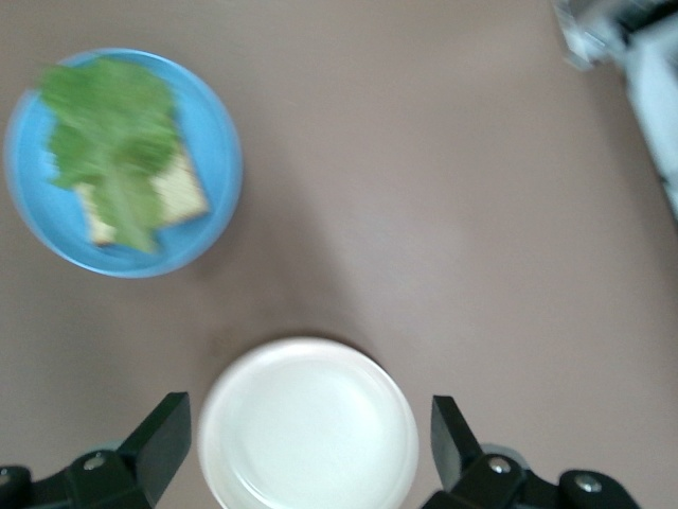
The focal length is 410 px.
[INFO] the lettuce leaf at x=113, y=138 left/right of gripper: left
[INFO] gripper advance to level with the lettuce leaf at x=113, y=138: 0.20 m
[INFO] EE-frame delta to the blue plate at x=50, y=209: left 0.25 m, up 0.08 m and forward 0.22 m
